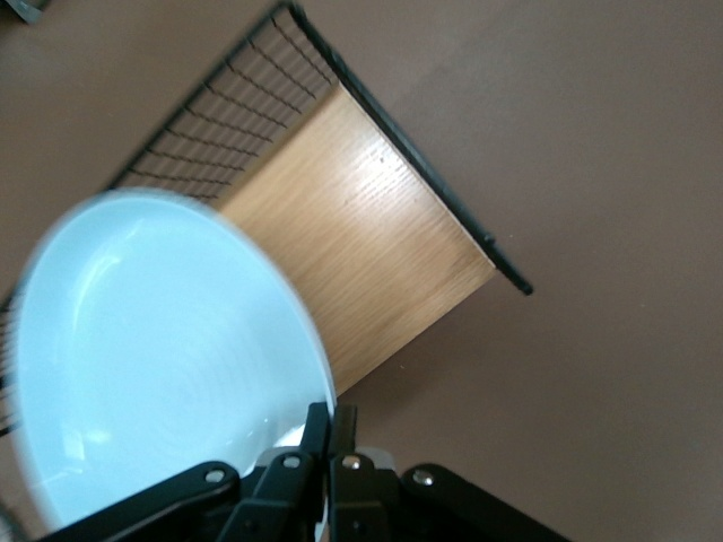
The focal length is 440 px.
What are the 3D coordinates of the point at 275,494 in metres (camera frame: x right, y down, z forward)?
(-0.021, 0.053, 0.104)

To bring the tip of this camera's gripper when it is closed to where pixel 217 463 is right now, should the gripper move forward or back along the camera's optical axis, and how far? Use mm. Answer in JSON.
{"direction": "back", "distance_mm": 49}

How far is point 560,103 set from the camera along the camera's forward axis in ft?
1.274

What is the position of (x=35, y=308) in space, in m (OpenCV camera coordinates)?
(-0.153, 0.017, 0.202)

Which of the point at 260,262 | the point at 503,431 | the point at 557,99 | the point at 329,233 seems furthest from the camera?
the point at 503,431

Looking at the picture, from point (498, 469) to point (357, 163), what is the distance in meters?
0.359

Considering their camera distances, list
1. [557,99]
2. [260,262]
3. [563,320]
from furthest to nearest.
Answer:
1. [563,320]
2. [557,99]
3. [260,262]

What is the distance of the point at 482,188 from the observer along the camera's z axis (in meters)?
0.411

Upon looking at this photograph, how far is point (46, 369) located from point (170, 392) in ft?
0.204

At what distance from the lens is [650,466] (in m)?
0.427

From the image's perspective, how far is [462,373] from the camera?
44.2 cm

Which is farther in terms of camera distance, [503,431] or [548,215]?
[503,431]

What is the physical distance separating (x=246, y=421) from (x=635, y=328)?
374 millimetres

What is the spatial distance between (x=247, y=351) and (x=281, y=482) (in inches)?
3.59

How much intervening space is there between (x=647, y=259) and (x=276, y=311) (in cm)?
36.7

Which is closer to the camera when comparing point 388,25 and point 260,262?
point 260,262

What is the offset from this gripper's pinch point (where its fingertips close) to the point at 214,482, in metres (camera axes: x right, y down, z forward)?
(-0.026, -0.008, -0.057)

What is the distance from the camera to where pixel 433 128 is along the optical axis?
1.341ft

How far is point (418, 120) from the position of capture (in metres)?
0.410

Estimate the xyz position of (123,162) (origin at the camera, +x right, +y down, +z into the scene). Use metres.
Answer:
(-0.256, -0.118, 0.461)

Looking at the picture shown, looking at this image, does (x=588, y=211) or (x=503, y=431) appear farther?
(x=503, y=431)

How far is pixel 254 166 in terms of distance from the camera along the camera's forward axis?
278mm

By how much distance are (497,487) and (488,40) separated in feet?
1.445

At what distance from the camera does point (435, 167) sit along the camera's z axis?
41.4 cm

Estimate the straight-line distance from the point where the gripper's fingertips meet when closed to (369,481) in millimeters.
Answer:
55

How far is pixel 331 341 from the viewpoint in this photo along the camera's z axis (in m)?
0.285

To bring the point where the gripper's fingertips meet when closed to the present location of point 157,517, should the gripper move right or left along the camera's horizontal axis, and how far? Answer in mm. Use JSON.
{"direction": "left", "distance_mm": 35}
